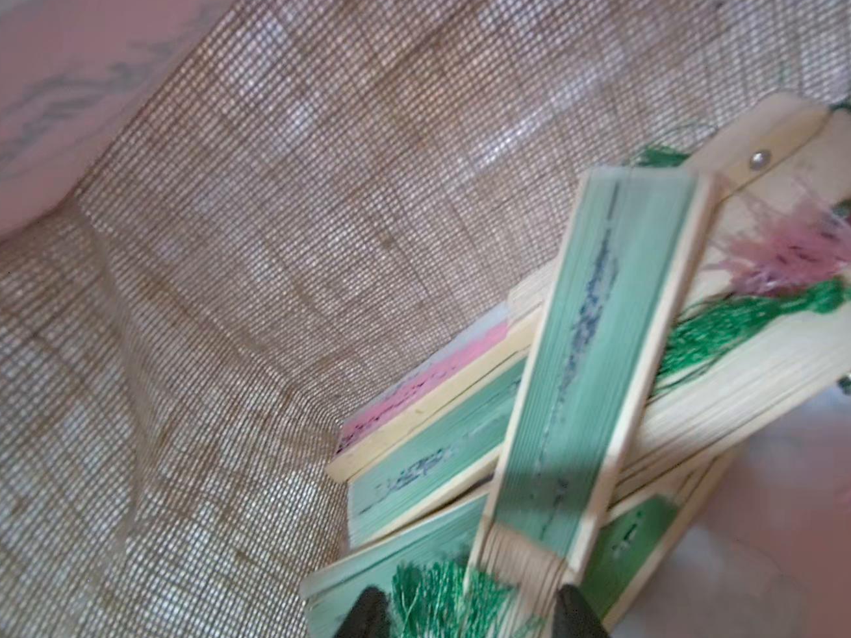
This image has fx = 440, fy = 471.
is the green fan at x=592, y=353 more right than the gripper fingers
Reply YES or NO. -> YES
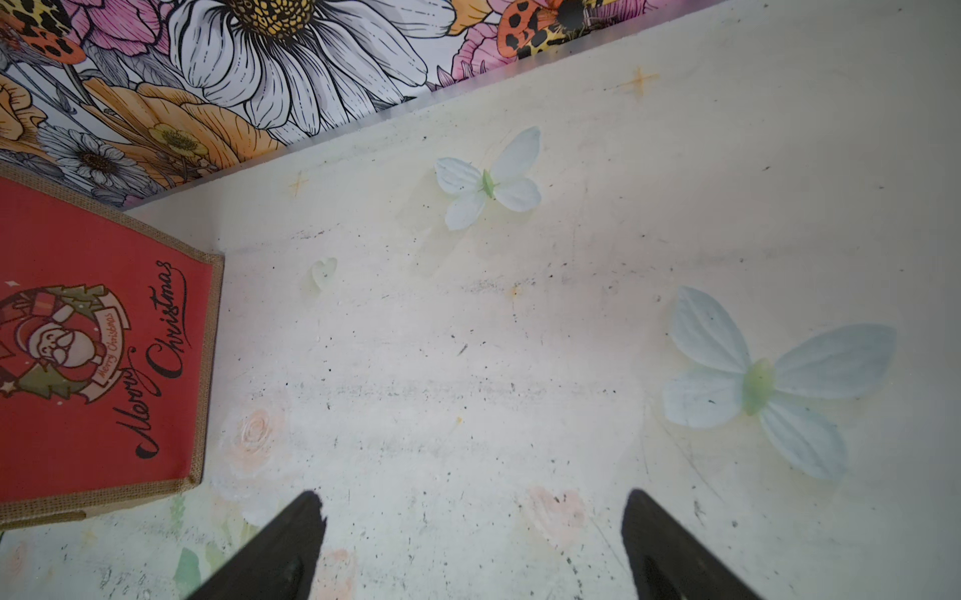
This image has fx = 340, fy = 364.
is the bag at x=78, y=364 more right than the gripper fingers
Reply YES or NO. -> NO
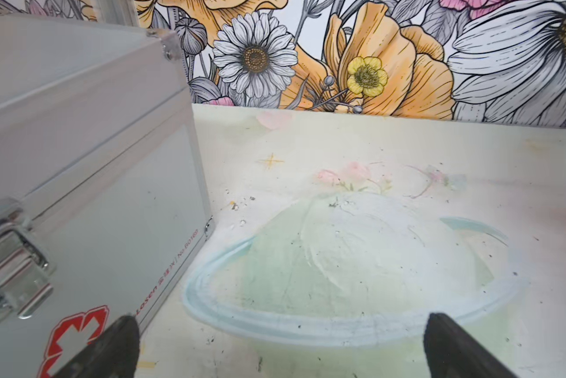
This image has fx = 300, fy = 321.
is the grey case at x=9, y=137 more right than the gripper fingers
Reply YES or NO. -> NO
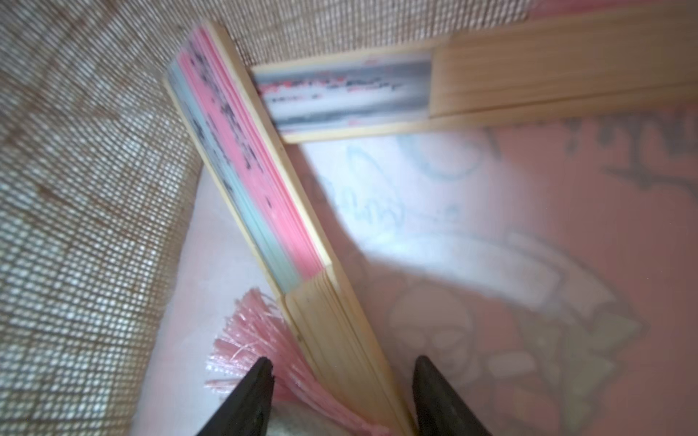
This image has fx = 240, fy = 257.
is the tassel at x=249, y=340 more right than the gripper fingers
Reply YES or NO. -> NO
